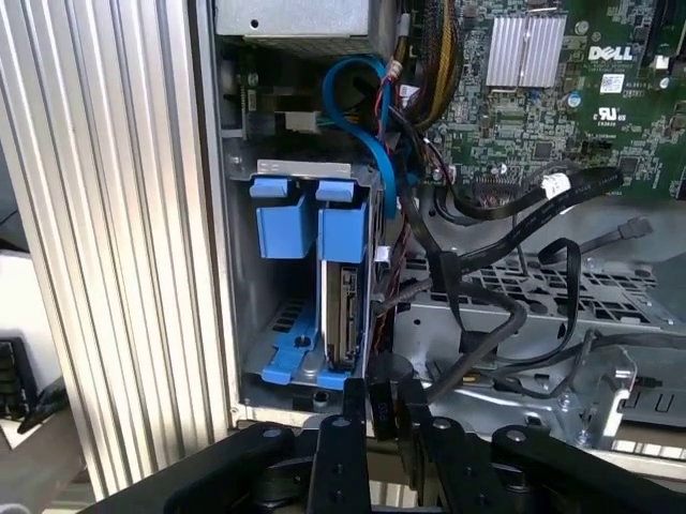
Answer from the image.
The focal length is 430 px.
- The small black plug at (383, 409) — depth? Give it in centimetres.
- Approx. 15.1 cm
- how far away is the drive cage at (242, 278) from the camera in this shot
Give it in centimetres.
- Approx. 23.7 cm
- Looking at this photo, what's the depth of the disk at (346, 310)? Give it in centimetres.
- Approx. 22.1 cm
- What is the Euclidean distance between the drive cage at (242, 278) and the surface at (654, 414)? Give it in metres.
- Approx. 0.270 m
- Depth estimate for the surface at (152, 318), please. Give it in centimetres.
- Approx. 43.4 cm
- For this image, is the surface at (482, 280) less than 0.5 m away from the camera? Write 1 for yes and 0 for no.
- 1
